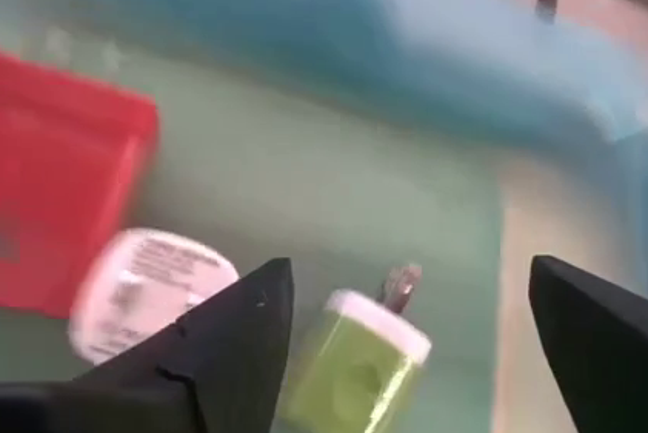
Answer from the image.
Within the frame, could more equal-width items be lined up side by side to the right of the green tray at (565, 222) than to its left? Answer in JSON.
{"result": "no"}
Would the green tray at (565, 222) sit on the right once the photo is rotated through 180 degrees? Answer in JSON.
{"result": "no"}
